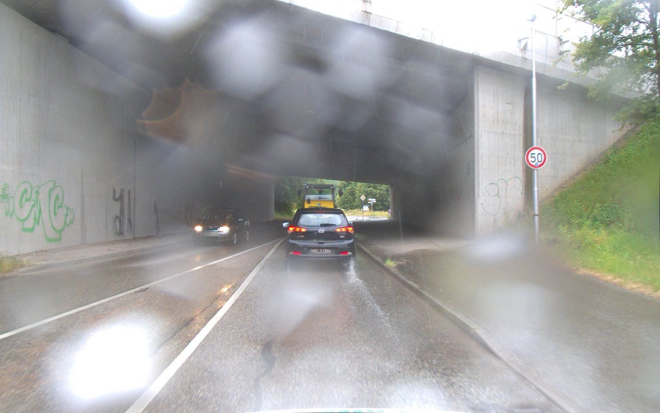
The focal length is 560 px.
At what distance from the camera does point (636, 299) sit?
324 inches

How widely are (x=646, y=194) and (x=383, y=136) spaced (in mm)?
19829

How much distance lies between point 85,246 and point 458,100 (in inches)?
665

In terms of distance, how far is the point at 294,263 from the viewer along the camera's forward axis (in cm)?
1258

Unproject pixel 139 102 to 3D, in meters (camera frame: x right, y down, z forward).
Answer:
(-8.48, -4.16, 24.06)

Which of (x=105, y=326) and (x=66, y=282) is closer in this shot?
(x=105, y=326)

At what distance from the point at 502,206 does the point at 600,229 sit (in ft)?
13.7

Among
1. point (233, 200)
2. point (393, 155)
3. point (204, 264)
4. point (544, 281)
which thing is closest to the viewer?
point (544, 281)

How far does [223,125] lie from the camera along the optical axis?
3645 centimetres

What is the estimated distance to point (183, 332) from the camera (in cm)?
668

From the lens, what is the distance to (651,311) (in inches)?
284

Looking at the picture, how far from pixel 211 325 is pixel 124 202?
16902 millimetres

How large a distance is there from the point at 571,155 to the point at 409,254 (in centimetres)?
1220

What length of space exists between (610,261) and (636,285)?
6.92 ft

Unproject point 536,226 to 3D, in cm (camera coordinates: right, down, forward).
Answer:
(730, 80, 2017)

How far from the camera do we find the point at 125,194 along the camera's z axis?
22.5 m

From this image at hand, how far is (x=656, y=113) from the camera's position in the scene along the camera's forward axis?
17246 millimetres

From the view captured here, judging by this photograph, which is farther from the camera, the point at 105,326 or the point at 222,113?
the point at 222,113

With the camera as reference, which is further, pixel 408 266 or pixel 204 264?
pixel 204 264

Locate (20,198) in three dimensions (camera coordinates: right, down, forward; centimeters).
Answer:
(-877, -13, 1546)

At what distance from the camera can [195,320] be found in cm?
736

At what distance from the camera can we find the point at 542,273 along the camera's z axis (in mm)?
11304

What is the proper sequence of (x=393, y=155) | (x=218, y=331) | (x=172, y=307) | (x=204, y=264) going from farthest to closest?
(x=393, y=155), (x=204, y=264), (x=172, y=307), (x=218, y=331)
